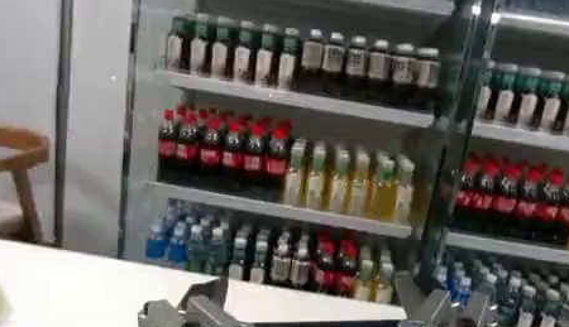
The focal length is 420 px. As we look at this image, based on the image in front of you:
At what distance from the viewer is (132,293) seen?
56.5cm

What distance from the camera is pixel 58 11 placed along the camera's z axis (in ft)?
6.452

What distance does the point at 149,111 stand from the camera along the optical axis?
1.509 meters

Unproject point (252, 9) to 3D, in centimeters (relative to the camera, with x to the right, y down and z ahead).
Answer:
(-12.1, -58.5, 165.5)

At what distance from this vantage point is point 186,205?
1.648 meters

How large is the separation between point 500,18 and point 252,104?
90.4 centimetres

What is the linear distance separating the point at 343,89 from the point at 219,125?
0.420 meters

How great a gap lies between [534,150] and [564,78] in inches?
14.03

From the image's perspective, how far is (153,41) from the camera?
1.339 m

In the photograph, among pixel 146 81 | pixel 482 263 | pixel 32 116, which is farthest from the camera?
pixel 32 116

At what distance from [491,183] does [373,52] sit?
56.0cm

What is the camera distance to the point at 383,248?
1491 millimetres

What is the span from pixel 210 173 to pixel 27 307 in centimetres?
92.2

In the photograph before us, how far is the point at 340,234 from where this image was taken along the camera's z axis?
148.2 centimetres

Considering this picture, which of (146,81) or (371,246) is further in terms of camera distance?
(371,246)

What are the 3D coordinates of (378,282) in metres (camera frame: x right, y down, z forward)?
(0.315, 0.397, 1.362)

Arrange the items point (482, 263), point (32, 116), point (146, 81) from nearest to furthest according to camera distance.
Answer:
point (146, 81), point (482, 263), point (32, 116)

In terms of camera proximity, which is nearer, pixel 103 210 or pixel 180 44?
pixel 180 44

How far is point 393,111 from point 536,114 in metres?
0.464

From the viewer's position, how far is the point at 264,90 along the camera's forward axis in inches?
52.43

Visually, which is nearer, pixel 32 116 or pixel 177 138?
pixel 177 138

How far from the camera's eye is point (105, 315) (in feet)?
1.662

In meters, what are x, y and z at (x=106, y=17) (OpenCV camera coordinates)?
(-0.785, -0.644, 1.941)
